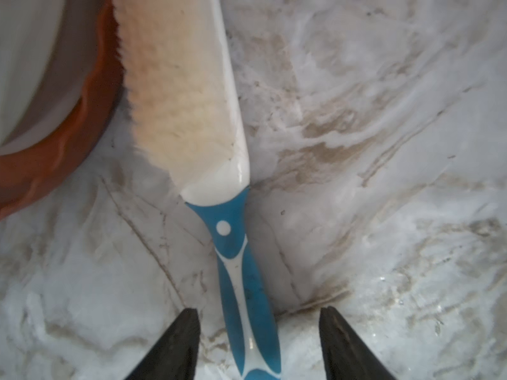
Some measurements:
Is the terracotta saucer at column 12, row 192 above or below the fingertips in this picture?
The terracotta saucer at column 12, row 192 appears above the fingertips in the picture.
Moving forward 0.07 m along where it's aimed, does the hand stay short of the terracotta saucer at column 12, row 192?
Nope
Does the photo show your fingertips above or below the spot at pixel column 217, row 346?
The fingertips appear above the spot at pixel column 217, row 346 in the photo.
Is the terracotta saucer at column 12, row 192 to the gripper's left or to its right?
That's left.
